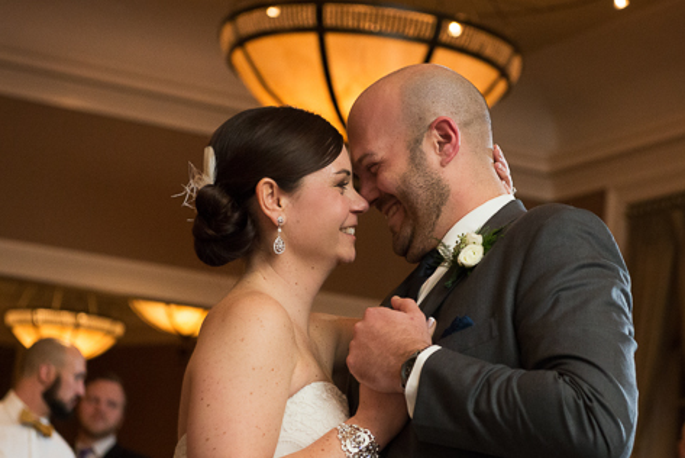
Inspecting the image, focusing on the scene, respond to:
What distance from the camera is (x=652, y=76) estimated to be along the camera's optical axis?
26.2 feet

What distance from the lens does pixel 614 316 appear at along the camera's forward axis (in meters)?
1.83

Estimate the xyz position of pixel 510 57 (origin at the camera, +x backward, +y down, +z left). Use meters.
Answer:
(-5.05, -0.74, -0.73)

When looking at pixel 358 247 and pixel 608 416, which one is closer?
pixel 608 416

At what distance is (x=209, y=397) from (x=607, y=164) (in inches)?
268

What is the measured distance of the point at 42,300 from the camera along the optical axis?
12970mm

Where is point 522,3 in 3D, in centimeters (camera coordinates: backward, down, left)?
(-756, -146, -116)

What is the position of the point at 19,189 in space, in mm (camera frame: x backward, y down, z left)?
(-7595, -253, 2055)

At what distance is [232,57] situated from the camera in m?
5.23

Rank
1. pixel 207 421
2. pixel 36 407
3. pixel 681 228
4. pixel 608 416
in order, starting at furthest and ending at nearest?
1. pixel 681 228
2. pixel 36 407
3. pixel 207 421
4. pixel 608 416

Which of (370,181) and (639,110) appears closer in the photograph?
(370,181)

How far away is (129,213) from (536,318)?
6.19 m

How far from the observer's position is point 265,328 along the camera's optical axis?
2.22 metres

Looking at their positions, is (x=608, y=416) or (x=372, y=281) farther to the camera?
(x=372, y=281)

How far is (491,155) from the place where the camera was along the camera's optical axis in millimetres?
2388

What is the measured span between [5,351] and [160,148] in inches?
344

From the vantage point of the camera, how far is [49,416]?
5677mm

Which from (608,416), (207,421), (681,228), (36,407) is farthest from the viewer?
(681,228)

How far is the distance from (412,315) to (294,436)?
40 centimetres

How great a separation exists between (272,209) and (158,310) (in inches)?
267

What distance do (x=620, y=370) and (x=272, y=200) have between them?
0.89m

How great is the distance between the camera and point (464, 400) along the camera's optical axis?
5.92 ft

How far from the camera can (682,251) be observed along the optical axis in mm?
7865
